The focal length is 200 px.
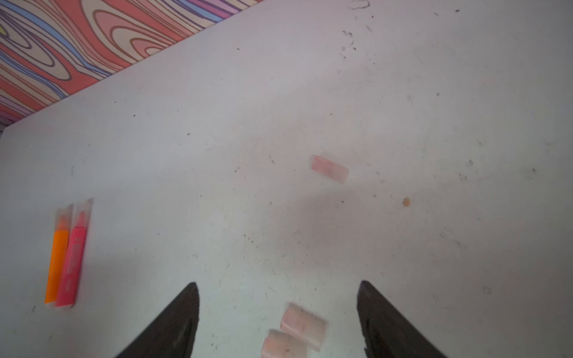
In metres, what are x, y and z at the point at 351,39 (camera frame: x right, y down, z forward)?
(0.105, -0.182, 0.281)

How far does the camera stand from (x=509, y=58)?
8.14 inches

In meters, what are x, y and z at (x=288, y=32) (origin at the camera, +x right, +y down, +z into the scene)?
(0.019, -0.222, 0.326)

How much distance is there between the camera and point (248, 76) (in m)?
0.317

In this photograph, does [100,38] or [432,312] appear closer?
[432,312]

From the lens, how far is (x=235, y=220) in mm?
237

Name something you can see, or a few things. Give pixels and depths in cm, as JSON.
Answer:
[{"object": "lone cap", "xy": [329, 169], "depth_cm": 22.3}]

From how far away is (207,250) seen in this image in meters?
0.234

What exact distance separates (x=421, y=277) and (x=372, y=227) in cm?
5.1

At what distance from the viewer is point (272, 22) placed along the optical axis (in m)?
0.346

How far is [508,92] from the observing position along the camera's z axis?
196 millimetres

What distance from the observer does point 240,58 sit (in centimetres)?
33.7

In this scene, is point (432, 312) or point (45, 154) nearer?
point (432, 312)

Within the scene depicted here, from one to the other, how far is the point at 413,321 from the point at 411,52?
0.269m

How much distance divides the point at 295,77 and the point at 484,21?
0.725 feet

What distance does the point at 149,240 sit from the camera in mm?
263

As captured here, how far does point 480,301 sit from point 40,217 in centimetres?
59.4

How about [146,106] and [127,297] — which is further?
[146,106]
